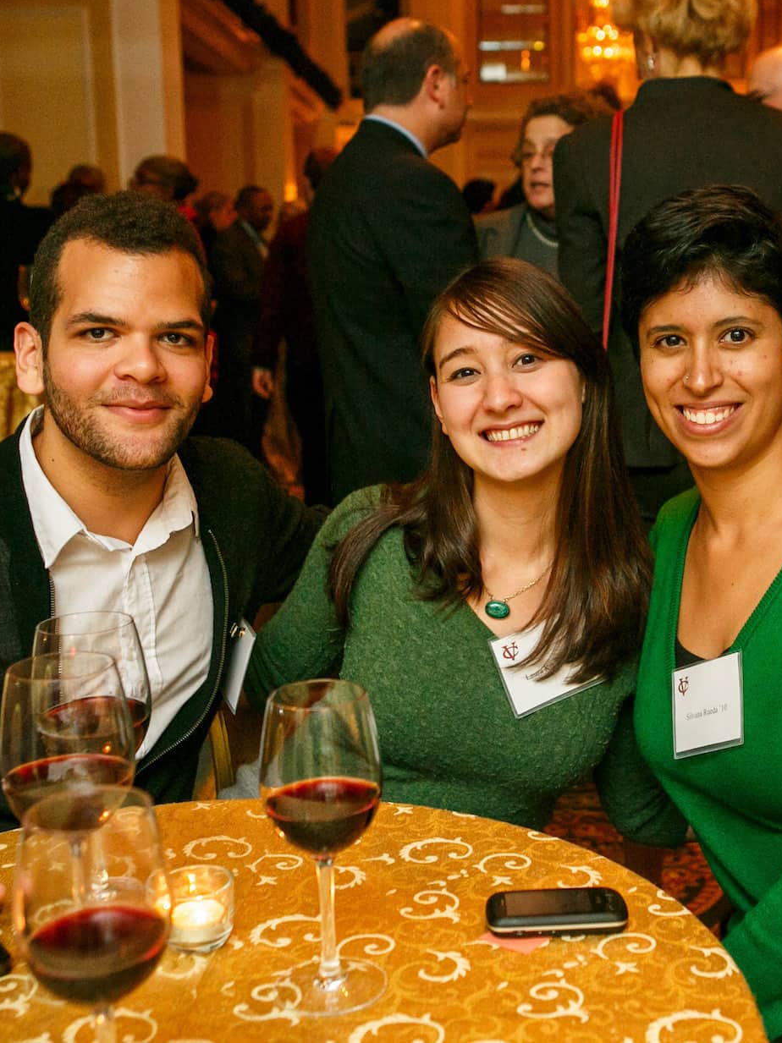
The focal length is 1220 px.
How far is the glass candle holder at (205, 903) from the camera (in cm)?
112.3
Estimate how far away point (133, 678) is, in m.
1.19
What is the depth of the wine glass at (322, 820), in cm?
99.9
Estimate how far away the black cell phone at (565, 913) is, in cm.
109.4
